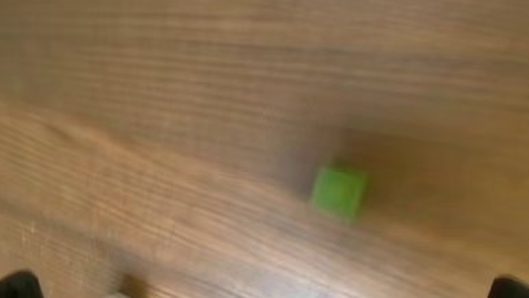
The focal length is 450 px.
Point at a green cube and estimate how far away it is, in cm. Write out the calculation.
Location: (340, 182)
Opposite edges: (331, 212), (345, 166)
Size in pixels = √((345 − 331)² + (212 − 166)²) = 48 px
Real size ≈ 2.8 cm
Distance from the camera = focal length × real size / size in pixels = 450 × 2.8 / 48 = 26.2 cm
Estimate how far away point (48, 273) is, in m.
0.33
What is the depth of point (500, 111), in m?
0.28
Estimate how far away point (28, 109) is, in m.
0.36
